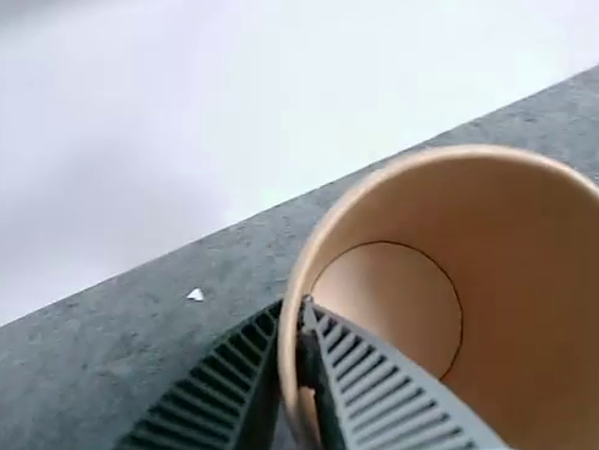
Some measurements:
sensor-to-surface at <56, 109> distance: 31 cm
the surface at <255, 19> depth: 32 cm
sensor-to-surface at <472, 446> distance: 8 cm
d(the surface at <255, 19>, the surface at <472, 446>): 29 cm
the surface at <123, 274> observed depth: 43 cm
